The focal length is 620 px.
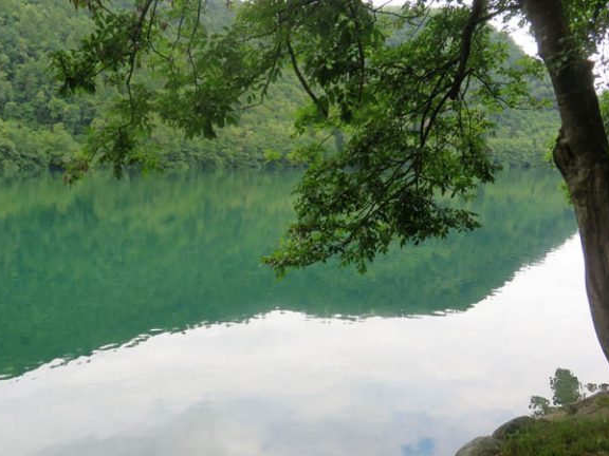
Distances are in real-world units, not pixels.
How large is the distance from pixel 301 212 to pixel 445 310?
13567mm

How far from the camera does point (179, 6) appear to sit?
4658 millimetres

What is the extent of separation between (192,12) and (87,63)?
0.89m

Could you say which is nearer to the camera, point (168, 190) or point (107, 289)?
point (107, 289)

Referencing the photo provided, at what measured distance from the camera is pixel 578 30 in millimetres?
4989

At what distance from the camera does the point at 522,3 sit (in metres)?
4.98

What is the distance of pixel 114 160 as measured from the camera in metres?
4.59

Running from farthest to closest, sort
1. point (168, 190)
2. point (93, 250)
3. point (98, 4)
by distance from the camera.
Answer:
point (168, 190) → point (93, 250) → point (98, 4)

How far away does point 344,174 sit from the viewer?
5.66 meters

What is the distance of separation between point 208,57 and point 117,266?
21.0 meters

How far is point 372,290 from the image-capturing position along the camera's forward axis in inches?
837

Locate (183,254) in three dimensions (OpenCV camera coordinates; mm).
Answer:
(-5437, 1211, 27513)

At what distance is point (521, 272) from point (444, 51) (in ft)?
63.2

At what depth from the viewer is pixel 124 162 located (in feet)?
15.5

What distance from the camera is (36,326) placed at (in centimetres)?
1603

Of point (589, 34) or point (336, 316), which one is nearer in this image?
point (589, 34)

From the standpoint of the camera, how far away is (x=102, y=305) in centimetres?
1839

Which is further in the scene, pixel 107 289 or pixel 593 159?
pixel 107 289

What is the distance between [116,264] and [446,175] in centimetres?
2089

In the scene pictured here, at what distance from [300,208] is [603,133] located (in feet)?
8.44

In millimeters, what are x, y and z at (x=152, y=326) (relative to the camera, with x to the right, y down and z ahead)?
(-4008, 2612, 16148)

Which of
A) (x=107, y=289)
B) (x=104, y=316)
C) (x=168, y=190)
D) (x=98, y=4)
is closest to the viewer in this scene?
(x=98, y=4)

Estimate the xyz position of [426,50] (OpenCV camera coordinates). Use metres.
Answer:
(1.18, -1.73, 6.07)
